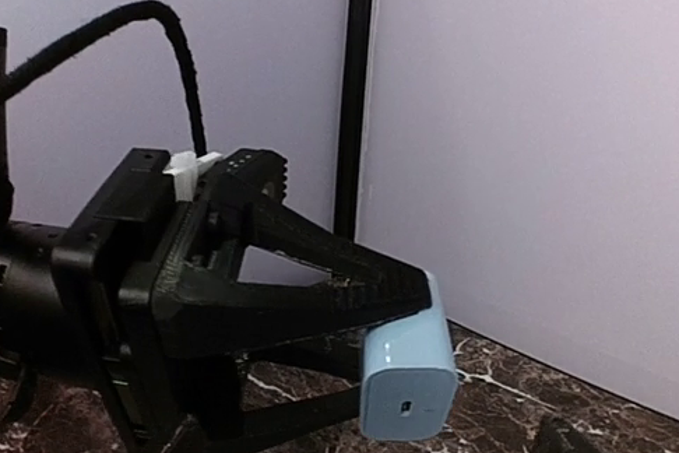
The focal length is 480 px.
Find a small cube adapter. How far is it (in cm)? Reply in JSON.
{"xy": [408, 375], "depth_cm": 12.6}
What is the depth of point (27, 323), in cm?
12.0
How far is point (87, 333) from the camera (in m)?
0.11
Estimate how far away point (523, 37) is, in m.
0.61
